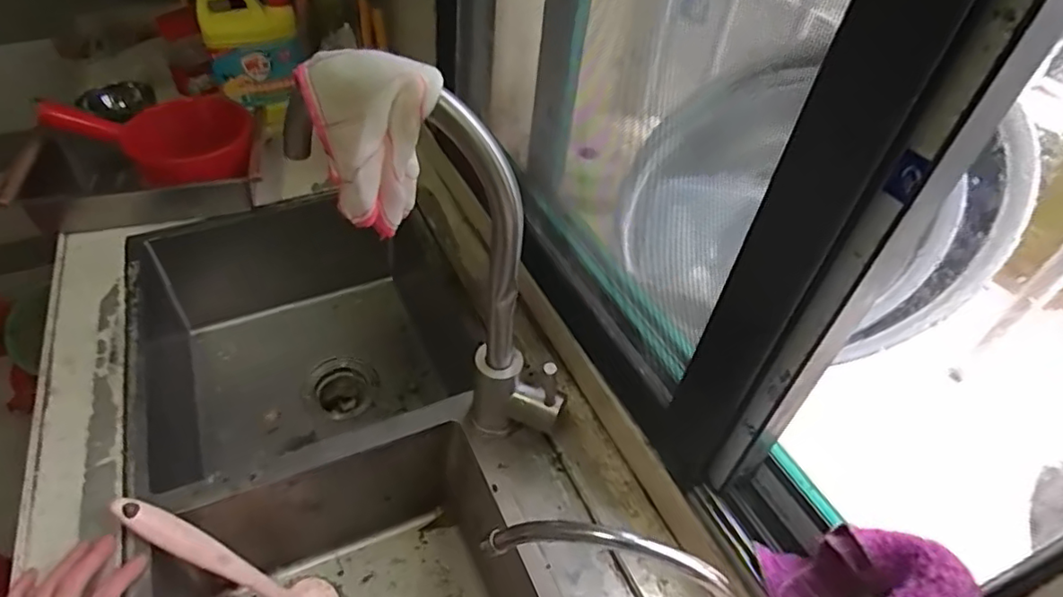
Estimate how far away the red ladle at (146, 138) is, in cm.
87.8
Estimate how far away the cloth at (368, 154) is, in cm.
45.5
